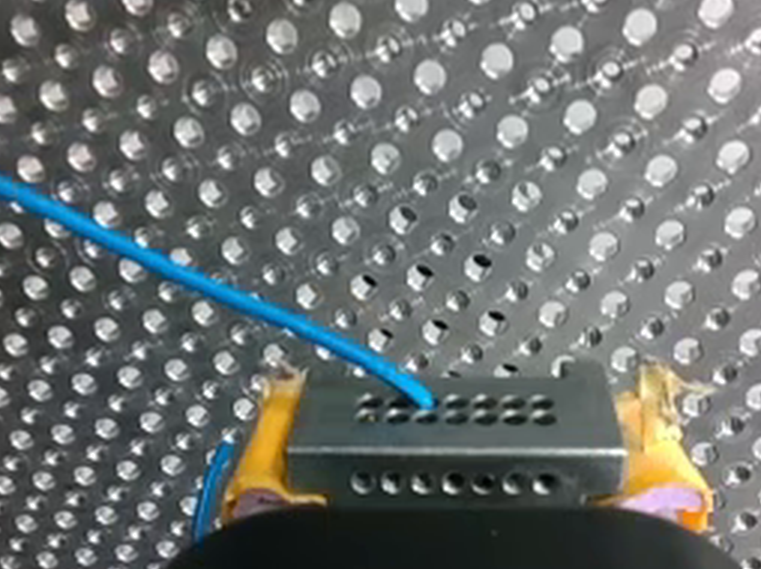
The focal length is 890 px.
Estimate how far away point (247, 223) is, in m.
0.299
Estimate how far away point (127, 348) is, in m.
0.335
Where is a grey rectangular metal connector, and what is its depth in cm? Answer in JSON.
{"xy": [513, 444], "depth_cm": 11.6}
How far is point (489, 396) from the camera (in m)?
0.123
